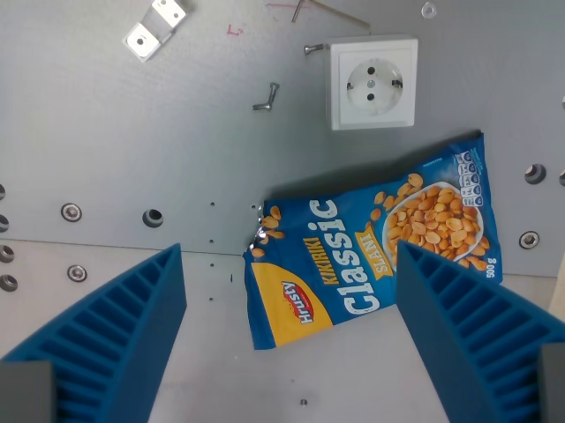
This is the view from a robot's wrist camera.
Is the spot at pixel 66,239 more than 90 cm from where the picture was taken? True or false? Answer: False
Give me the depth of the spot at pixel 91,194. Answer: Depth: 47.2 cm.
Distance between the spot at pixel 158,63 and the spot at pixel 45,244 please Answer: roughly 20.2 cm
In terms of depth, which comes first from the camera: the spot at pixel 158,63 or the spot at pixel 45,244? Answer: The spot at pixel 158,63 is the nearer one.
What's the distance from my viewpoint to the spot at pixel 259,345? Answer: About 51.1 cm.
